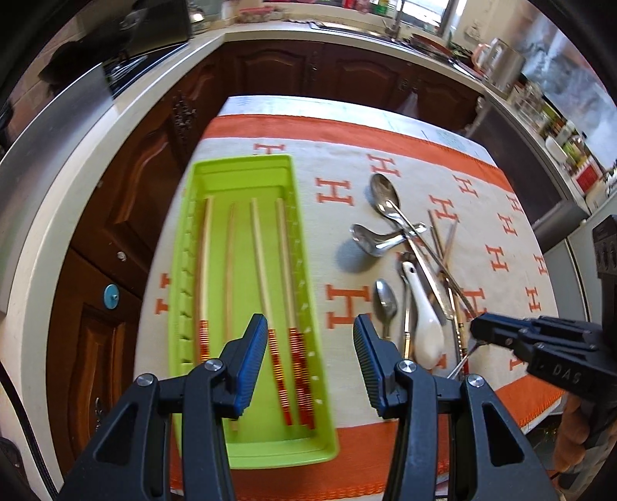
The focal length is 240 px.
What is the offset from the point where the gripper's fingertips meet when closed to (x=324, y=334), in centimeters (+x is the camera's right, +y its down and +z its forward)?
(1.7, 3.4, 8.6)

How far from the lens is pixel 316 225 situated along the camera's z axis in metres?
0.269

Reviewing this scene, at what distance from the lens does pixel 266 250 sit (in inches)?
9.67

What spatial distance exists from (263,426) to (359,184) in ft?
1.002

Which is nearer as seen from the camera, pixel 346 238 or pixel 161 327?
pixel 161 327

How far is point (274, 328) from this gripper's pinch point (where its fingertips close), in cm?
9.0

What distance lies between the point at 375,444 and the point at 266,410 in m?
0.110

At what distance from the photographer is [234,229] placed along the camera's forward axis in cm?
25.3

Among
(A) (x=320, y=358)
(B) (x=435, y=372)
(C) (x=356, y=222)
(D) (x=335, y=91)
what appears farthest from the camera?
(D) (x=335, y=91)

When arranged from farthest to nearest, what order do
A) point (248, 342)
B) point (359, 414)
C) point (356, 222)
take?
point (356, 222) > point (359, 414) > point (248, 342)

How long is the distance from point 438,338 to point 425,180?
0.827ft

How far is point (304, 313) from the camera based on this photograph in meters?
0.198

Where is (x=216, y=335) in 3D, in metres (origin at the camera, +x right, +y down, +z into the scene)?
(-0.084, 0.069, 0.201)

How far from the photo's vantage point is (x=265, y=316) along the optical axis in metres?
0.214

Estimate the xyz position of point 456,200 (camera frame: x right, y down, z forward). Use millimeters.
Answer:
(248, -101, 327)

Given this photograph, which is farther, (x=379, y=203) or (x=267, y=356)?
(x=379, y=203)

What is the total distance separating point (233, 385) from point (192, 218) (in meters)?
0.204

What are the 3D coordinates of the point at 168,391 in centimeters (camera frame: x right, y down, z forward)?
(-4.9, 4.7, 6.5)

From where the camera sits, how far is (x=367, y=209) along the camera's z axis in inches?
11.38

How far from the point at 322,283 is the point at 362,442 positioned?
168 mm

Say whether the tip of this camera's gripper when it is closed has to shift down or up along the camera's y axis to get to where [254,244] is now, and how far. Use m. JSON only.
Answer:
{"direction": "up", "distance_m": 0.053}

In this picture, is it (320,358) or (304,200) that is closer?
(320,358)

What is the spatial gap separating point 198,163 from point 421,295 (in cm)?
28.8

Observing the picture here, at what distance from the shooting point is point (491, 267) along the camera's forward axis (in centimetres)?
27.6

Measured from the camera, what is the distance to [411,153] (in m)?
0.364

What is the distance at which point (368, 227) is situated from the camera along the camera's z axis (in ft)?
0.904

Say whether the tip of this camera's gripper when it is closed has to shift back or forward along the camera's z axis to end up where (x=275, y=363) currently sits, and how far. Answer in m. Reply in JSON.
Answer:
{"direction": "forward", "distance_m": 0.065}
